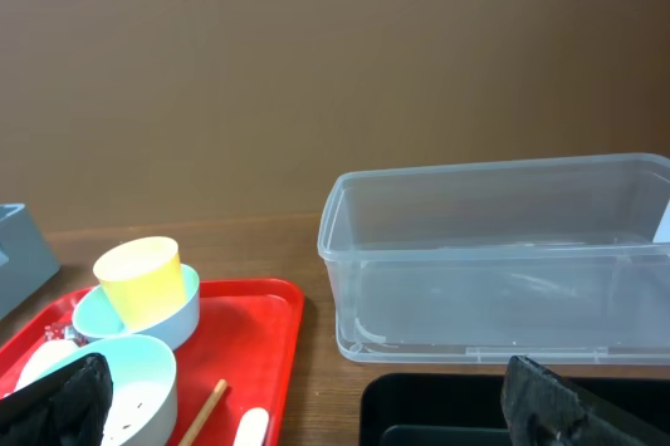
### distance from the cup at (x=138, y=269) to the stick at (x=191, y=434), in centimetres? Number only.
14.3

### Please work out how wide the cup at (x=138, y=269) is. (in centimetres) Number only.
6.8

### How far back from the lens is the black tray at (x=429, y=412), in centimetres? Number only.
27.2

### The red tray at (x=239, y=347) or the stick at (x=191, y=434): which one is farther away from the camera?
red tray

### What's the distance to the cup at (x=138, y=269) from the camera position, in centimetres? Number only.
35.3

